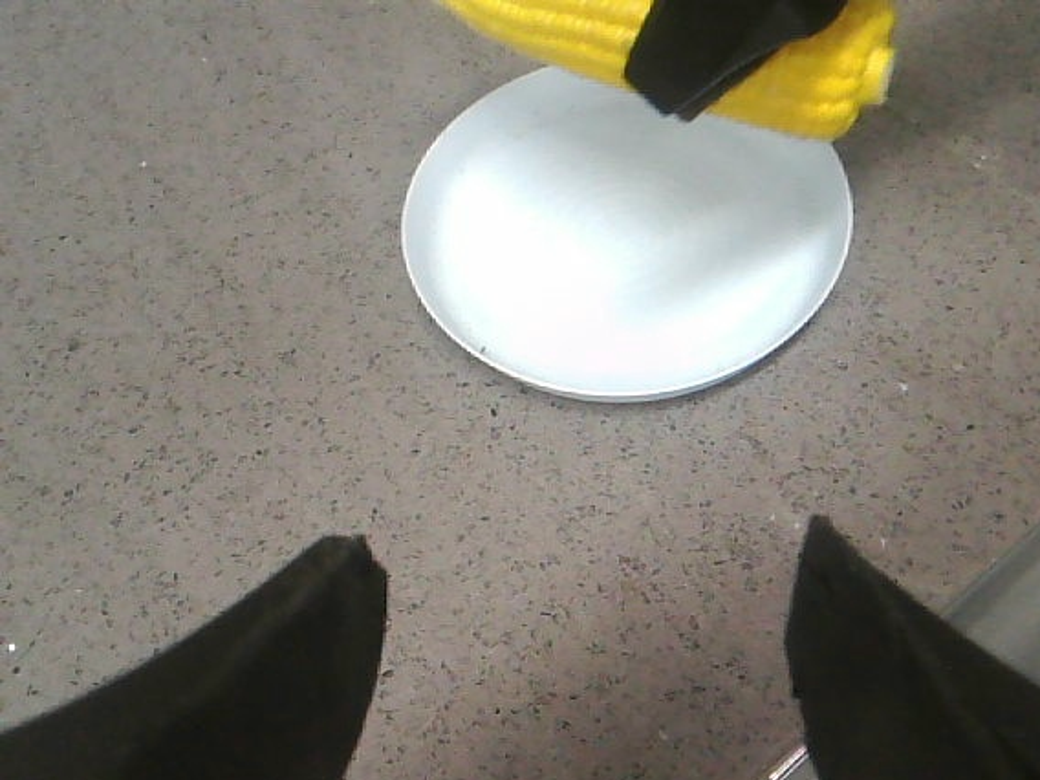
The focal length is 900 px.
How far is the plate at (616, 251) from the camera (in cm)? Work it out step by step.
Real size ~ 17.8 cm
Opposite edges: (408, 190), (821, 304)
Size in the image = sqrt((821 - 408)**2 + (304 - 190)**2) = 428 px
Depth = focal length * real size / size in the image = 900 * 17.8 / 428 = 37.4 cm
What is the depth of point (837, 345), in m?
0.350
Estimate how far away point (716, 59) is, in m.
0.272
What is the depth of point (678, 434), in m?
0.335
